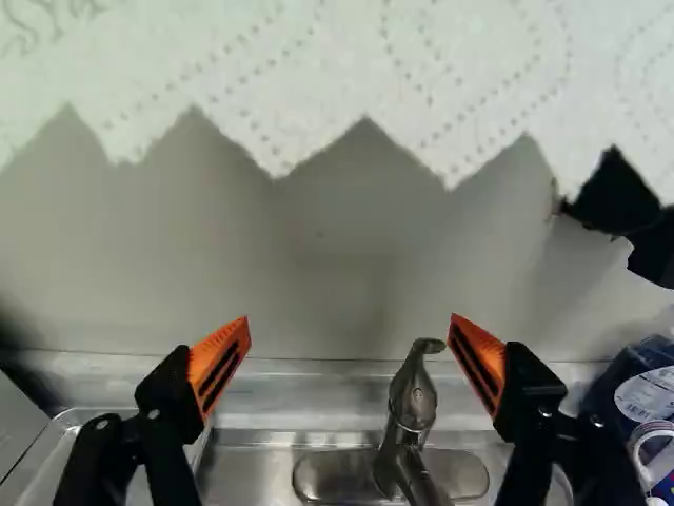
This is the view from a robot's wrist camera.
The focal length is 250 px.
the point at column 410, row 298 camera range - 31.8 cm
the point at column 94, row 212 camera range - 25.0 cm
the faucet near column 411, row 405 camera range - 23.9 cm
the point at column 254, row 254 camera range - 28.0 cm
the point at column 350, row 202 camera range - 25.1 cm
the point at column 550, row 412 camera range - 10.4 cm
